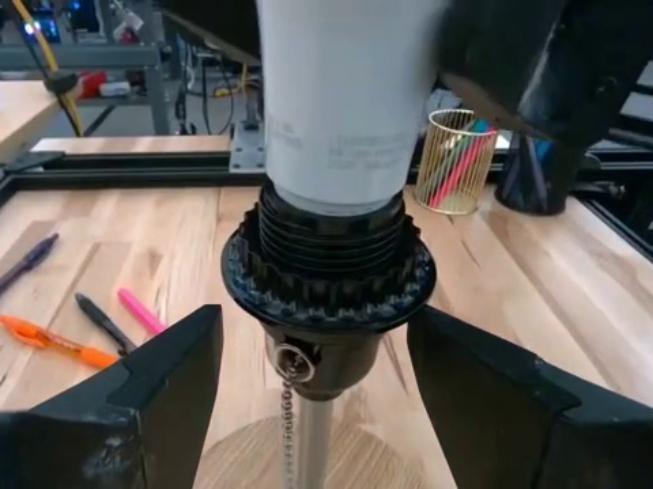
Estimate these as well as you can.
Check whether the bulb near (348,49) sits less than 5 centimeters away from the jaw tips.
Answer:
No
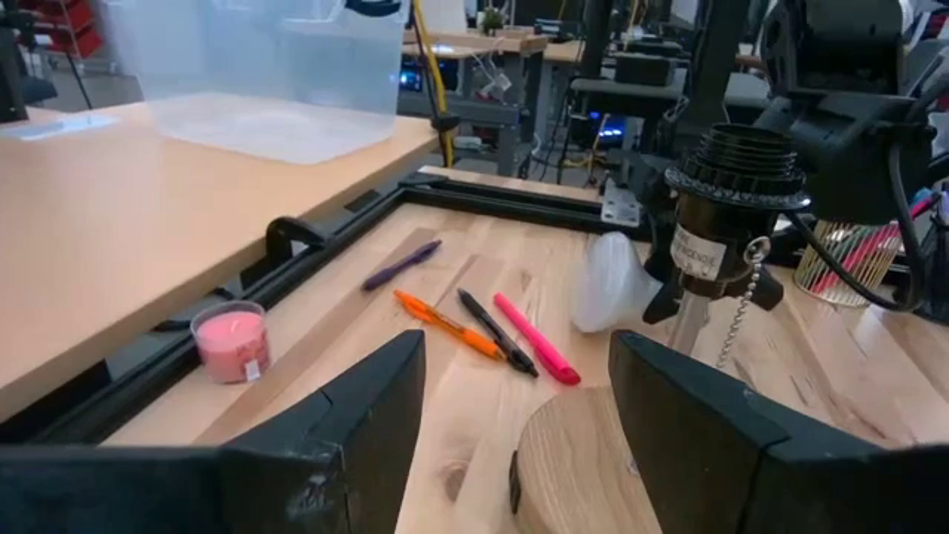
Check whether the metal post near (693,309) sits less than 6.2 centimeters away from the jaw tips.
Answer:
No
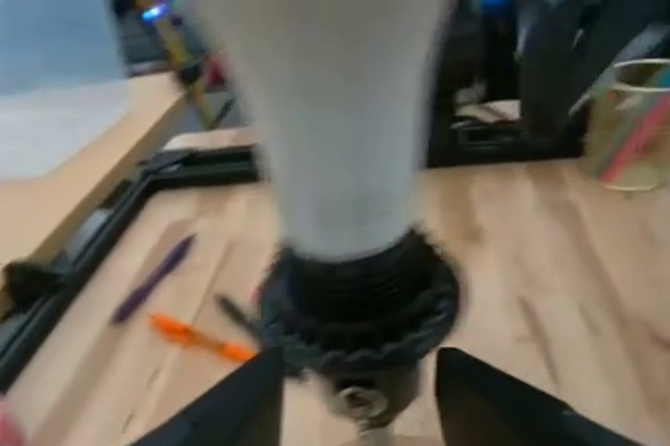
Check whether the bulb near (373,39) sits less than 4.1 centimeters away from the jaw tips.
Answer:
No
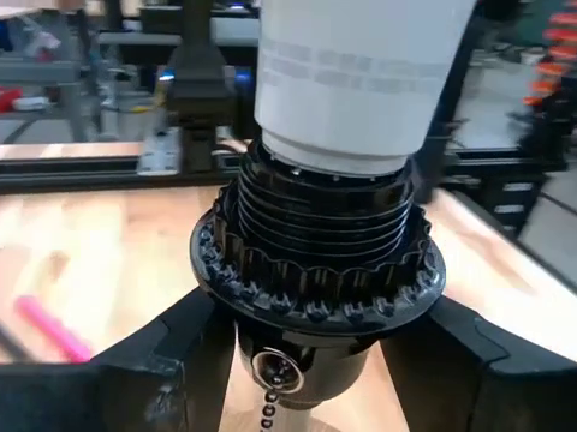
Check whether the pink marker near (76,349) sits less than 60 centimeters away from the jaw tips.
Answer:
Yes
